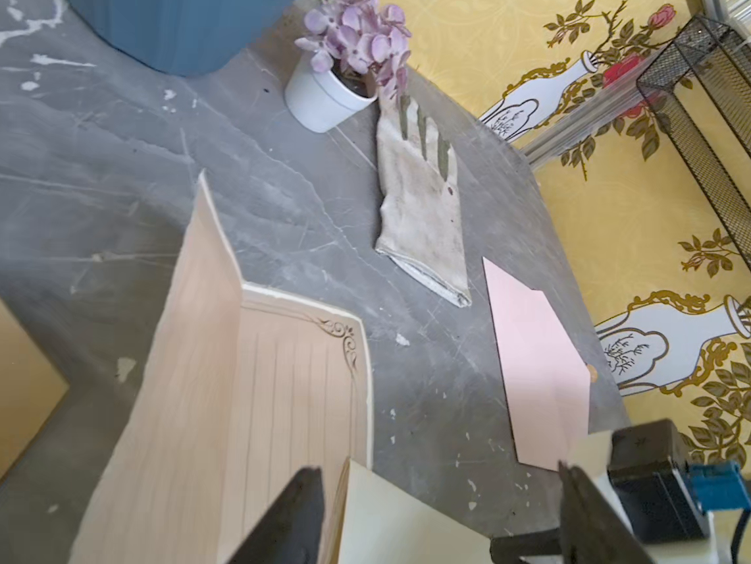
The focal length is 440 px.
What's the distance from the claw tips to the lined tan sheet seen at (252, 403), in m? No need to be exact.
0.18 meters.
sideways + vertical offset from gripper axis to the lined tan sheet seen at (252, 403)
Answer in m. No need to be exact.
Left by 0.10 meters / down by 0.10 meters.
